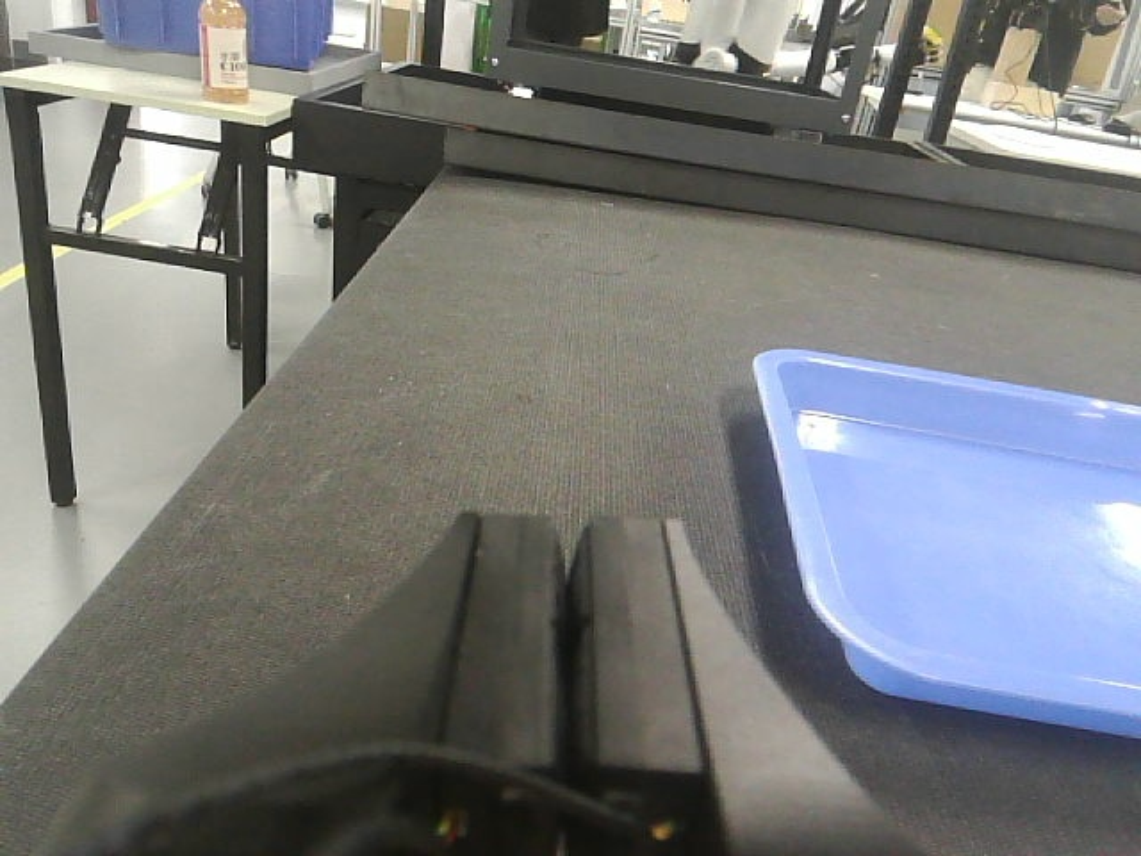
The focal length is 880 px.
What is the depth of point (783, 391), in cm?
47.8
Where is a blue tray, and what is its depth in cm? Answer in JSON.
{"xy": [965, 509], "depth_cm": 44.6}
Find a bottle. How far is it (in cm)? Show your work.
Position in the image: (220, 52)
Endpoints: (200, 52), (246, 51)
Apparent span = √((246 - 200)² + (52 - 51)²) = 46 px
Actual span ≈ 6.1 cm
Depth = focal length × actual span / apparent span = 880 × 6.1 / 46 = 116.7 cm
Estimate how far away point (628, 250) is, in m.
0.788
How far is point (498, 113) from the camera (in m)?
0.942
